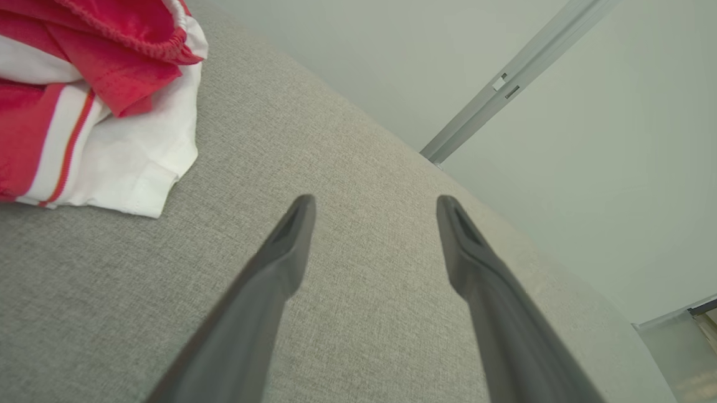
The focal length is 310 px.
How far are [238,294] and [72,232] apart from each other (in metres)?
0.134

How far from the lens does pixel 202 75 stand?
260 mm

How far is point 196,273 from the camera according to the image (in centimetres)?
16.6

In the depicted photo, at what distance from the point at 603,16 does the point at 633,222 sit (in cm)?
56.3

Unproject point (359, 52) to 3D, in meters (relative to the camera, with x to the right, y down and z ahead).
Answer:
(0.003, -0.330, 0.648)

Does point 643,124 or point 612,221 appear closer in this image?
point 643,124

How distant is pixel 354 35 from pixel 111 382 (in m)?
0.670

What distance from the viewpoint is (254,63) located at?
12.69 inches

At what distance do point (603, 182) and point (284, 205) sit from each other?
85.1 centimetres

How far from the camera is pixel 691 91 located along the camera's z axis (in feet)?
1.885

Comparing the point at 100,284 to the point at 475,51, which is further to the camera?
the point at 475,51

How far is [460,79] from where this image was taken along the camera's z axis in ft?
2.121

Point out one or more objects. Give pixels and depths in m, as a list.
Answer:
- garment (73, 86): 0.154 m

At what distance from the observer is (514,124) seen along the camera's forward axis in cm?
69.4

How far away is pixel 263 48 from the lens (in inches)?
14.27

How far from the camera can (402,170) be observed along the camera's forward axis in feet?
1.180

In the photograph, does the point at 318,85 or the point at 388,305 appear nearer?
the point at 388,305

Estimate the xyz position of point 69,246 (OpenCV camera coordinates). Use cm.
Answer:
(-13.5, 2.1, 14.1)
